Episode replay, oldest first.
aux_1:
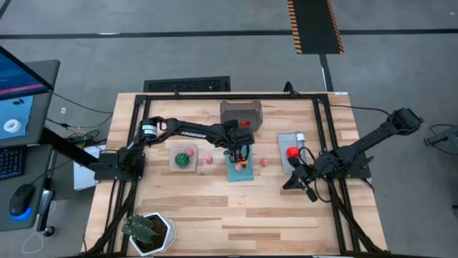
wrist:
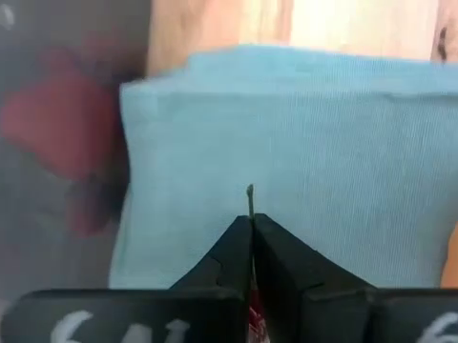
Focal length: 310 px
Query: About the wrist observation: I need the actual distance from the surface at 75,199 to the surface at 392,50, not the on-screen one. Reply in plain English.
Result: Roughly 15.3 cm in a straight line.
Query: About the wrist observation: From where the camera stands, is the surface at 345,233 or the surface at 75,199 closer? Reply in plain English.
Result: The surface at 345,233 is closer.
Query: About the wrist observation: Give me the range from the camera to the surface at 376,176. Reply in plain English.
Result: Around 10.4 cm.
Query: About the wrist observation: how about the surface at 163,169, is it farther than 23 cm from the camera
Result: No
